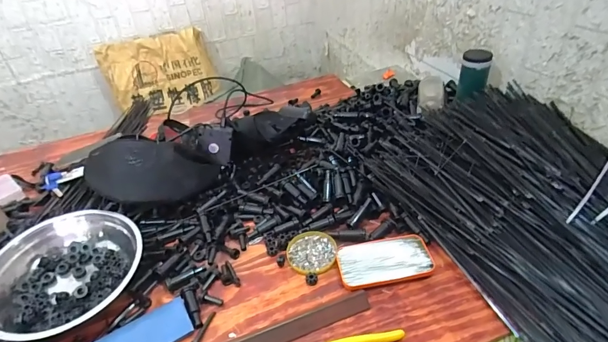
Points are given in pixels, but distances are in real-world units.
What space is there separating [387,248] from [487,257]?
15.1 centimetres

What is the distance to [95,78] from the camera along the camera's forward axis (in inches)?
69.23

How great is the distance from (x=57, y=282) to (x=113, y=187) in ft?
0.579

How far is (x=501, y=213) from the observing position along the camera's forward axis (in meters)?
0.610

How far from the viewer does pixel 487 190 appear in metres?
0.636

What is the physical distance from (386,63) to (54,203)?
1089mm

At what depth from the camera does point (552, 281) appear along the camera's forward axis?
0.520 m

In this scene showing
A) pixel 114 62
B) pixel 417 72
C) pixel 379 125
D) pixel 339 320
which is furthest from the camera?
pixel 114 62

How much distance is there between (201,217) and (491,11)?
77.3cm

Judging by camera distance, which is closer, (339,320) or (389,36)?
(339,320)

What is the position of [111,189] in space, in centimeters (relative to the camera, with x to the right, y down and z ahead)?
(-35.0, 3.4, 66.2)

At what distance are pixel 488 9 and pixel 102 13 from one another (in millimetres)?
1571

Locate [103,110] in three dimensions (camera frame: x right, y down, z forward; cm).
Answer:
(-100.6, -30.5, 182.9)

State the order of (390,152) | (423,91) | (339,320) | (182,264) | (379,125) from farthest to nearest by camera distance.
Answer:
(423,91) > (379,125) > (390,152) > (182,264) > (339,320)

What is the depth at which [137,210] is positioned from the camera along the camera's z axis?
0.715 meters

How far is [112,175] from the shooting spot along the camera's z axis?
66.7 centimetres

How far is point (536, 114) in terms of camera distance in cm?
70.2

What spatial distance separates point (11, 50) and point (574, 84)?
6.608ft

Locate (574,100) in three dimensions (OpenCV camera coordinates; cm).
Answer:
(52.4, -13.7, 70.7)

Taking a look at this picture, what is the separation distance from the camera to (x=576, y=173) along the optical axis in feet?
1.954

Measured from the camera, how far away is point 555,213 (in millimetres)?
571

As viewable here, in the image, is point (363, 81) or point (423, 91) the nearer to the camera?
point (423, 91)

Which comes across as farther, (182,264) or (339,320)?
(182,264)
